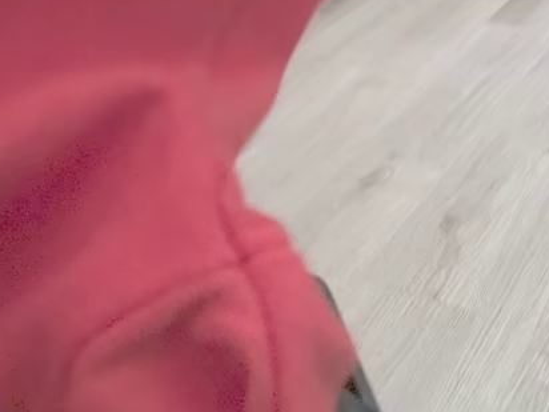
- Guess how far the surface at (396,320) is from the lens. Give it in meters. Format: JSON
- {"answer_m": 0.818}
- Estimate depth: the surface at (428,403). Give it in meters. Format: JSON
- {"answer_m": 0.715}
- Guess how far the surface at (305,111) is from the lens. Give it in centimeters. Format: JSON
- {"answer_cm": 130.6}
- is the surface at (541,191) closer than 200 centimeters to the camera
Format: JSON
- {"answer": true}
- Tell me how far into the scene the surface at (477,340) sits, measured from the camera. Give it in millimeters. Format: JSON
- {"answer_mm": 773}
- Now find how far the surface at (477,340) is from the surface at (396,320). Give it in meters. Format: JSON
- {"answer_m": 0.098}
